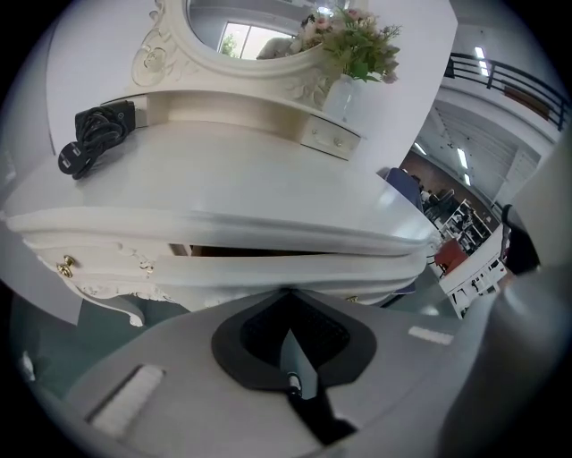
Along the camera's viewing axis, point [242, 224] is 98 millimetres out.
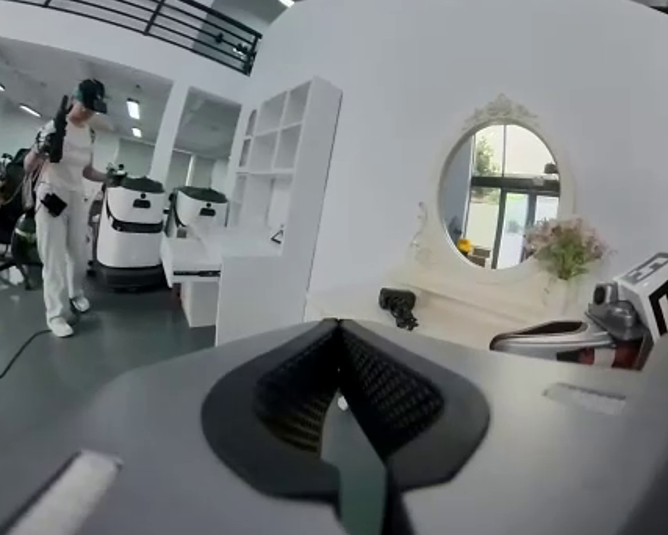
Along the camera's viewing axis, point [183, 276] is 1020 millimetres out.
